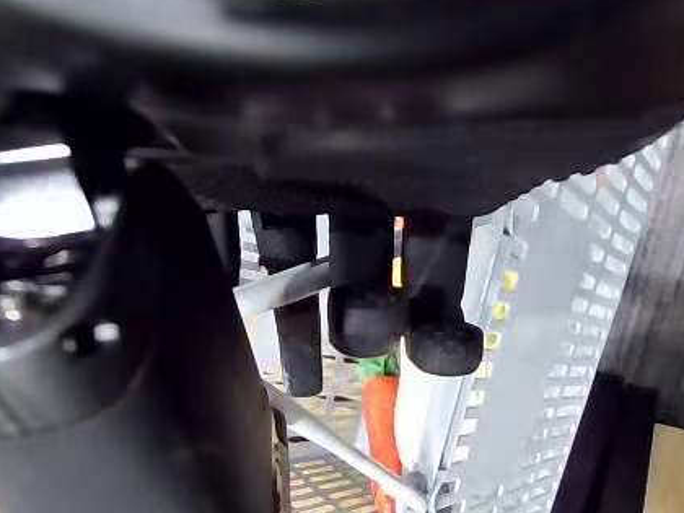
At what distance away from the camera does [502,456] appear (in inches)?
7.83

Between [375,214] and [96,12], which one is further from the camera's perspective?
[375,214]

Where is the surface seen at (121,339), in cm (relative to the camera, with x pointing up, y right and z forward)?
(-1.0, -2.5, 5.7)

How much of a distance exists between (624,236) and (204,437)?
23.9 centimetres

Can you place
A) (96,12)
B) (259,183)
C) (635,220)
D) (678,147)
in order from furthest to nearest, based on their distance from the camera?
(678,147)
(635,220)
(259,183)
(96,12)

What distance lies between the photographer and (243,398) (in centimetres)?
7.4

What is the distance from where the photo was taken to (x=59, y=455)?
0.196 ft

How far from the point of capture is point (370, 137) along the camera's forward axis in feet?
0.19

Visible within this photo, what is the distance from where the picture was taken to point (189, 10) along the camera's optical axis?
47mm

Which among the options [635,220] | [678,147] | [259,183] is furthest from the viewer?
[678,147]

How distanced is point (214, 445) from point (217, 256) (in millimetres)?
26

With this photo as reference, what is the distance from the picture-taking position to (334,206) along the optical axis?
0.08 metres

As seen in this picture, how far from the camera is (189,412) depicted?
0.07 meters

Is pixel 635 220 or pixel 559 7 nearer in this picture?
pixel 559 7

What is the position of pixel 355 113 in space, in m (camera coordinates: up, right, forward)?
(0.016, 0.002, 0.055)

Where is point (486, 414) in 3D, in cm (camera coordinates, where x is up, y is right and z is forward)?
(-6.0, 5.5, 18.0)

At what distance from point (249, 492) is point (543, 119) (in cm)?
6.6

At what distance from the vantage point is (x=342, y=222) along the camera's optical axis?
0.11m

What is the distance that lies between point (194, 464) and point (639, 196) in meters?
0.25

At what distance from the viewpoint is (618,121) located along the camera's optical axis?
2.27 inches

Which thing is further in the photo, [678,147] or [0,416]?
[678,147]
